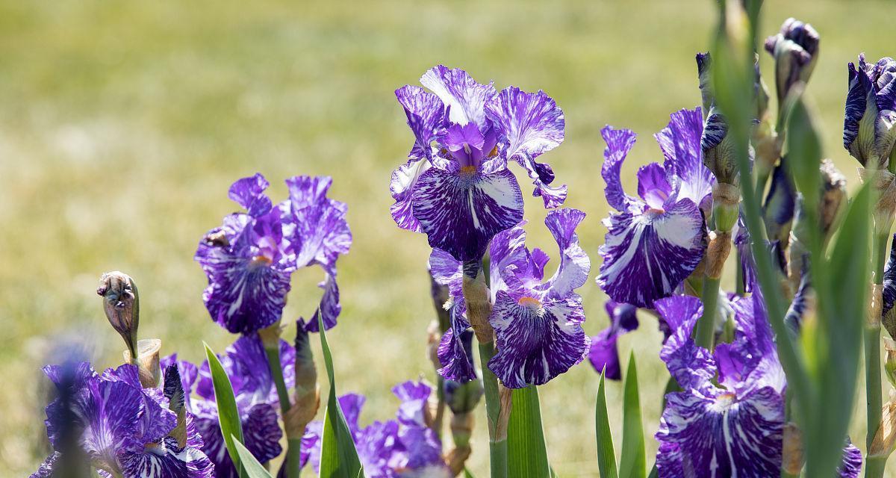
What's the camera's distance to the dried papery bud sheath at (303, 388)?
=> 0.858 m
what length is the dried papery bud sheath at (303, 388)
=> 0.072 m
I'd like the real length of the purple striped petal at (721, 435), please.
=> 0.065 m
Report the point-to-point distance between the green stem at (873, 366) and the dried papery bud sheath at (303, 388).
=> 0.337 m
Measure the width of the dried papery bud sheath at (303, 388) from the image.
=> 0.014 m
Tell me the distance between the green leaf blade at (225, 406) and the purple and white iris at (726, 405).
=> 0.290 m
